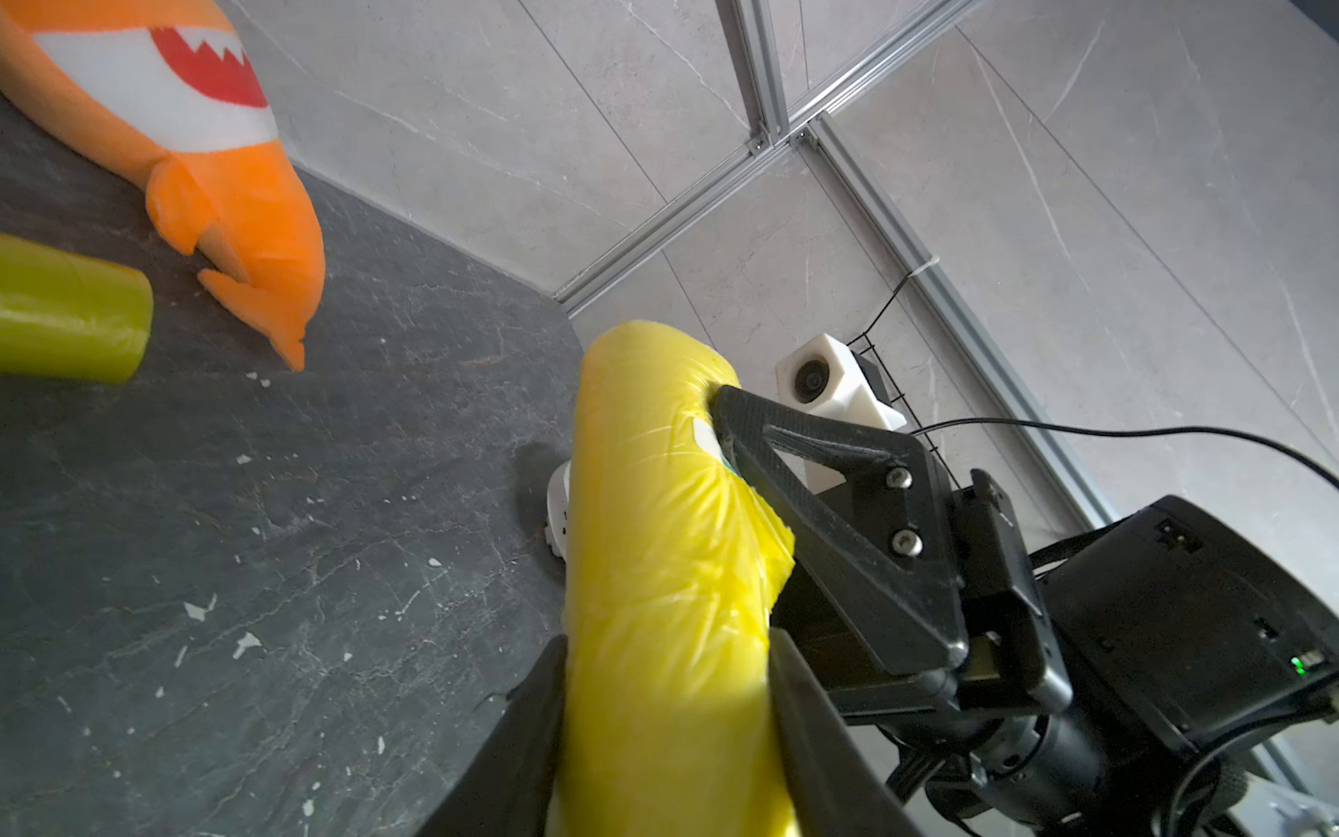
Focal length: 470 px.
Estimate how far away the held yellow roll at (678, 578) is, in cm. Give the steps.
Physical size: about 4.5 cm
Edges: (568, 578), (786, 578)
Size in the image = 786 - 568 = 218 px
Depth = focal length * physical size / size in the image = 470 * 4.5 / 218 = 9.7 cm
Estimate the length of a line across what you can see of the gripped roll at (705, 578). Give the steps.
Physical size: about 4.6 cm
Edges: (567, 578), (787, 578)
Size in the image = 787 - 567 = 220 px
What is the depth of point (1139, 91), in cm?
57.1
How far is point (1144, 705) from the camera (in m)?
0.147
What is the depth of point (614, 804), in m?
0.063
